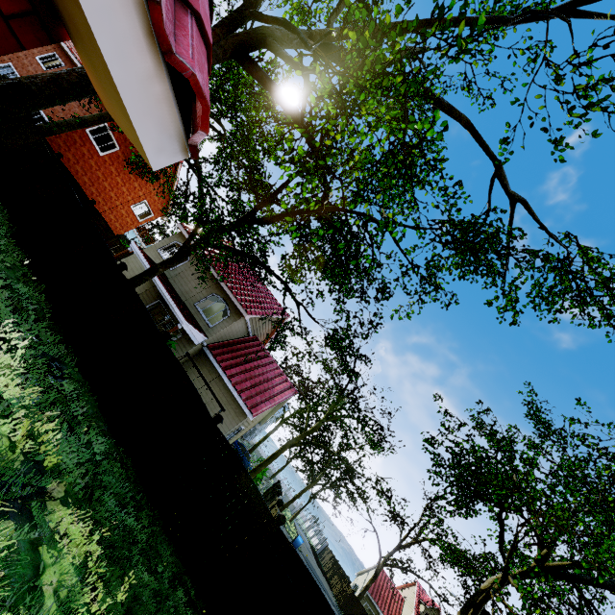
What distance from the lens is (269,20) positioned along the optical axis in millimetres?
9539

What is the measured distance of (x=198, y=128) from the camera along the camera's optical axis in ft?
5.24

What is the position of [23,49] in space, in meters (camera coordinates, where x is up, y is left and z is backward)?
(1.18, 1.30, -1.40)

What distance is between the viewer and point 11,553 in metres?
3.81

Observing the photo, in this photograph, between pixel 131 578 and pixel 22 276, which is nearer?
pixel 131 578

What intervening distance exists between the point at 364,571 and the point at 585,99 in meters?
57.3

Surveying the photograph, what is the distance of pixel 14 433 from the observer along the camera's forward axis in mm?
5012

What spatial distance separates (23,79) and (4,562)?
10748 mm

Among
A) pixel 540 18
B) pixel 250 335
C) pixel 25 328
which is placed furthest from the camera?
pixel 250 335

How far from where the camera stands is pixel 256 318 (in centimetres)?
2072

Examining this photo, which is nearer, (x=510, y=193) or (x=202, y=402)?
(x=202, y=402)

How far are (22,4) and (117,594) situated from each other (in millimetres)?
6922

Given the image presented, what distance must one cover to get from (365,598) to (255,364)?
40303 millimetres

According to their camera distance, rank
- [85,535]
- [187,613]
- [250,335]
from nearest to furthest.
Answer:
[85,535]
[187,613]
[250,335]

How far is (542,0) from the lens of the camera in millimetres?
12547

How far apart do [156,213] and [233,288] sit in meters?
15.2

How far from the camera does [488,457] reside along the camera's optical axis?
289 inches

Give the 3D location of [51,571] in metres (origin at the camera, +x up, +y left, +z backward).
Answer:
(-3.57, 3.46, -4.16)

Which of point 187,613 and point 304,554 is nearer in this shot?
point 187,613

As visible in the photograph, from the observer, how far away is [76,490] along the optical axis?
18.5 ft

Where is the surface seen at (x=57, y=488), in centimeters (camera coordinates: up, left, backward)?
(-311, 430, -528)

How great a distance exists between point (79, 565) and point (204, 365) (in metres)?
14.5

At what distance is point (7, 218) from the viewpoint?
10805 millimetres
